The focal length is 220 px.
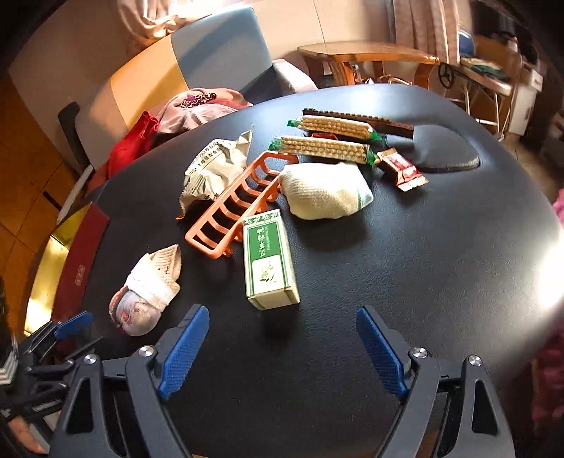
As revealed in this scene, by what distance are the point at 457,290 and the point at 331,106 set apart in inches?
13.71

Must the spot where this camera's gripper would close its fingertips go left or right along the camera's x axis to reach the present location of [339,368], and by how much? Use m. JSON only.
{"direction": "right", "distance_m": 0.039}

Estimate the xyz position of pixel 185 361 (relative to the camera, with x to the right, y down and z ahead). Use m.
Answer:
(-0.040, 0.049, 0.076)

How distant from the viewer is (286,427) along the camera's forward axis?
11.4 cm

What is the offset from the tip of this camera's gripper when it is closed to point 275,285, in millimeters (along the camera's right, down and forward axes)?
(-5, -11, 10)

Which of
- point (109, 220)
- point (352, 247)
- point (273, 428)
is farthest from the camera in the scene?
point (109, 220)

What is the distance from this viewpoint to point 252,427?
0.385 ft

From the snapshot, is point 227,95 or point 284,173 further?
point 227,95

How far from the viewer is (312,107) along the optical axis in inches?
13.03

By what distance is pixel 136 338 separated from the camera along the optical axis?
17.7cm

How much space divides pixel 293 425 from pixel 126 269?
0.26 m

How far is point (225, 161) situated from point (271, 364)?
0.19 meters

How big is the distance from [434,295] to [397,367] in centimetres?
10.8

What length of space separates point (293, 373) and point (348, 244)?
0.11 metres

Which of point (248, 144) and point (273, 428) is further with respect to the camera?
point (248, 144)

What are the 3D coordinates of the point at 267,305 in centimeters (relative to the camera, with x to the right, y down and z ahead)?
(-1.0, 4.3, 15.3)

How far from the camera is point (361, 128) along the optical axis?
20.7 centimetres

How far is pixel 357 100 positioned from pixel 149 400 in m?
0.46

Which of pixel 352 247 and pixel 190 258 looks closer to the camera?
pixel 352 247

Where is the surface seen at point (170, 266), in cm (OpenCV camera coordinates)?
(-10.6, 2.0, 18.7)

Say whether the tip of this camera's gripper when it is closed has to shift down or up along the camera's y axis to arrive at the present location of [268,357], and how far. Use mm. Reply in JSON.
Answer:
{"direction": "down", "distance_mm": 46}

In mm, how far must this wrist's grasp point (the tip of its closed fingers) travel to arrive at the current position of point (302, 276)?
49

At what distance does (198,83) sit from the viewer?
2.260ft

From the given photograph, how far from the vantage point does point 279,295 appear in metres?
0.14

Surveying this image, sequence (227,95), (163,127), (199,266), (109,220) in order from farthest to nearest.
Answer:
(227,95), (163,127), (109,220), (199,266)

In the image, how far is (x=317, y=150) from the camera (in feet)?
0.65

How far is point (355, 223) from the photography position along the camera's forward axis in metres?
0.19
